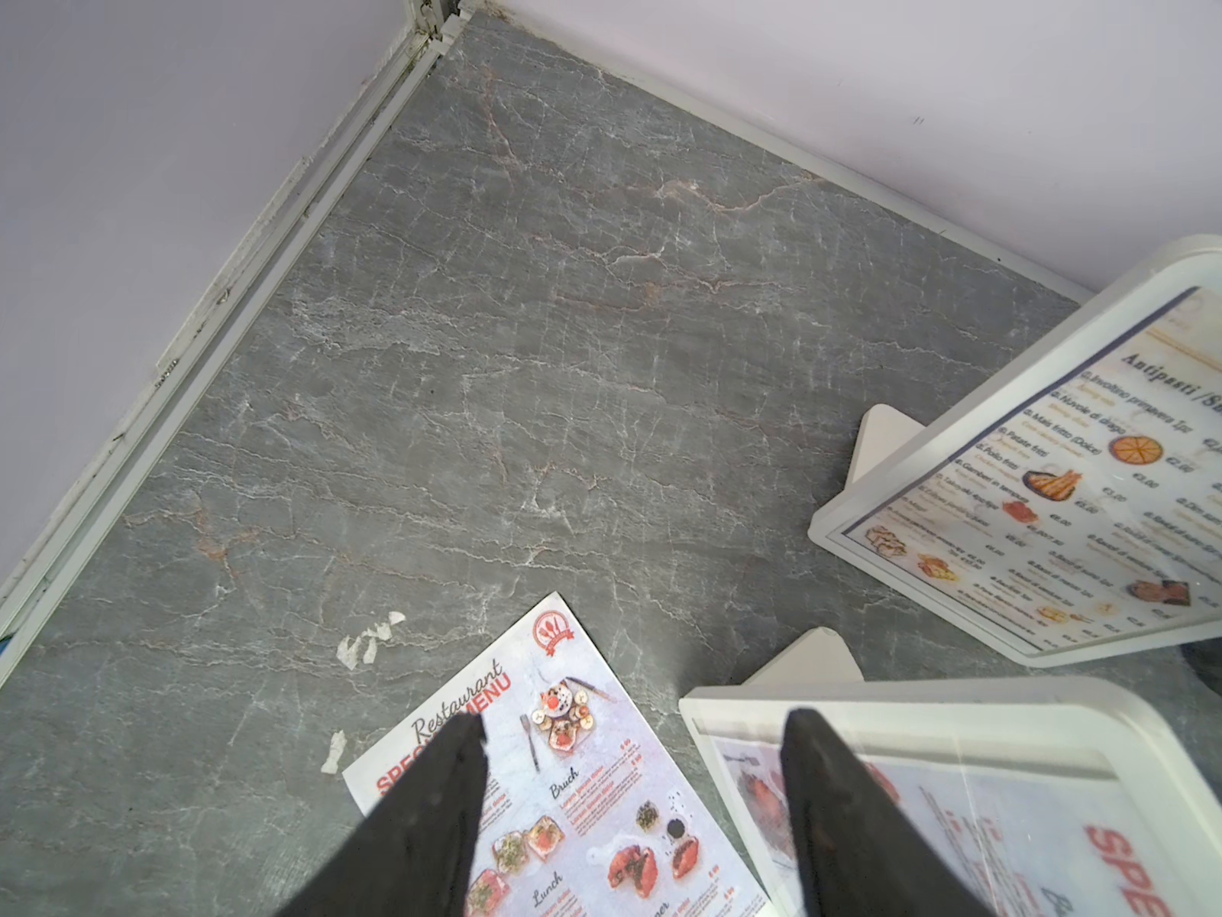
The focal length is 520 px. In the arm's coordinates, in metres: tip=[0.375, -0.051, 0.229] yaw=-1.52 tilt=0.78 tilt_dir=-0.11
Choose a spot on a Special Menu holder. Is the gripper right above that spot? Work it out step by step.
Special Menu holder: pixel (1118, 507)
Where the gripper would land: (566, 663)
Offset right in the picture ≈ 0.232 m
Offset up in the picture ≈ 0.064 m
Picture right, in the arm's axes = (cos(yaw), sin(yaw)) = (cos(-1.52), sin(-1.52)) = (0.051, -0.999)
Picture up, in the arm's axes = (-sin(yaw), cos(yaw)) = (0.999, 0.051)
Move = offset right × picture right + offset up × picture up = 0.232 × (0.051, -0.999) + 0.064 × (0.999, 0.051) = (0.076, -0.229) m
New position = tip + move = (0.375, -0.051) + (0.076, -0.229) = (0.451, -0.280) m
Distance to move = √(0.076² + (-0.229)²) = 0.241 m
Lined up (within 0.02 m)? 0.241 ≥ 0.02, so no
